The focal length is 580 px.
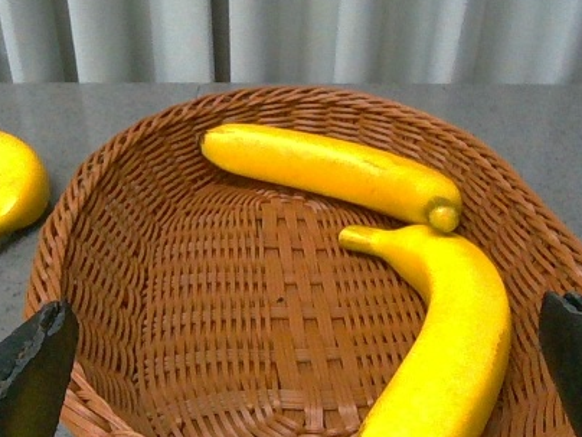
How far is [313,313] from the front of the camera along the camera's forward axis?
31.9 centimetres

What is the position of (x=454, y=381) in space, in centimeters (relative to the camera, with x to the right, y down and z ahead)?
(6.5, 6.5, 24.1)

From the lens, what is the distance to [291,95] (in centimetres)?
42.7

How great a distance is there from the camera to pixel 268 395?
27.3cm

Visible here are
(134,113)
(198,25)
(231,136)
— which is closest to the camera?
(231,136)

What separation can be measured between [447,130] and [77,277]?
0.252 meters

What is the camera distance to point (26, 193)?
1.232 feet

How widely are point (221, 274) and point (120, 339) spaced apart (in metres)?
0.078

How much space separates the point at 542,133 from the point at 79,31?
0.488m

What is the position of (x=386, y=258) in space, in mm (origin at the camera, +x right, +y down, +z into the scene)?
(55, 23, 344)

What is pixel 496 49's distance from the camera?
0.675m

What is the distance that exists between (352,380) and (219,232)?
13.6 centimetres

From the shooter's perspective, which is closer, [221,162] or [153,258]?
[153,258]

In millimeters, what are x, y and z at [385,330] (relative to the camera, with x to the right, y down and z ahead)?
(49, 59, 311)

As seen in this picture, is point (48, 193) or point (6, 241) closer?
point (6, 241)

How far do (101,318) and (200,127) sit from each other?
17.7cm

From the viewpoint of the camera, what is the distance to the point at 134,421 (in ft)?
0.792

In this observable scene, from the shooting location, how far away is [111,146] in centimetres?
35.6

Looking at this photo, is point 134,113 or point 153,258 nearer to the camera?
point 153,258

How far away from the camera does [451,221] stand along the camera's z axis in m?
0.321

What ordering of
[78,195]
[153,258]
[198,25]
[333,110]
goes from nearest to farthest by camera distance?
[78,195], [153,258], [333,110], [198,25]

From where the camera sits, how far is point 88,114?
55.3 centimetres

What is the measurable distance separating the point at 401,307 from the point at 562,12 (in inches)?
18.83
